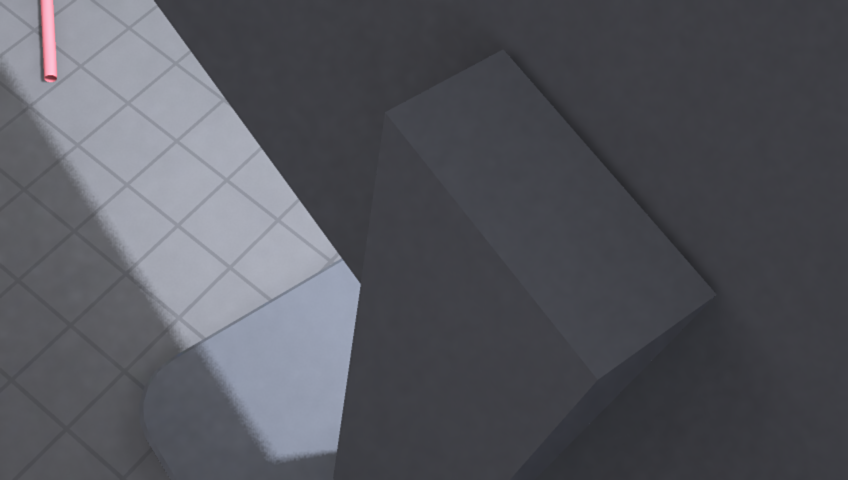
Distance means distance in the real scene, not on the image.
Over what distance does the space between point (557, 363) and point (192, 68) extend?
383 millimetres

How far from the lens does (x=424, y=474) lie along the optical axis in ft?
0.858

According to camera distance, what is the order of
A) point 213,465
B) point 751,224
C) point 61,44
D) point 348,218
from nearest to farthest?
point 751,224
point 348,218
point 213,465
point 61,44

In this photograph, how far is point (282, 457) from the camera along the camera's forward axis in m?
0.400

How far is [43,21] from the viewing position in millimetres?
488

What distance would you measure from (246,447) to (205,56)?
0.163 meters

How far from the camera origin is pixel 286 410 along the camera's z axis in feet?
1.341

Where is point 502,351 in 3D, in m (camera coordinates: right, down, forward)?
(0.014, 0.019, 0.168)

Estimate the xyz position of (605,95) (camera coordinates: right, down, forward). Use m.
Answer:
(0.029, -0.023, 0.151)

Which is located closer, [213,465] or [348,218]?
[348,218]

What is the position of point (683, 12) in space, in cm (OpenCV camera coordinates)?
(3.4, -3.0, 12.7)

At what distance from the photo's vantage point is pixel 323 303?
0.432m

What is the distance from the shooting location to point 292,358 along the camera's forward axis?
0.419 metres

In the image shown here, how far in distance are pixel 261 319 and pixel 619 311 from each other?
29.7cm

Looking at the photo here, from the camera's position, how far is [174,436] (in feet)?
1.307

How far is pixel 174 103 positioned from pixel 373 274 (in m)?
0.305

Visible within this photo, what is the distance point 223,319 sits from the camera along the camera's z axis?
43.4 cm

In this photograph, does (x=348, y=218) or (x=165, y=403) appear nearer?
(x=348, y=218)

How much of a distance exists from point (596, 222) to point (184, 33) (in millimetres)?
236

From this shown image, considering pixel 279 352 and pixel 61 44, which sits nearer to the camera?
pixel 279 352

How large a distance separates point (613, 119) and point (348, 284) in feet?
0.968

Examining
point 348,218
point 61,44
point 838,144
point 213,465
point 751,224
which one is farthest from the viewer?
point 61,44

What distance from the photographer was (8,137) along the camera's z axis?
46.2 cm
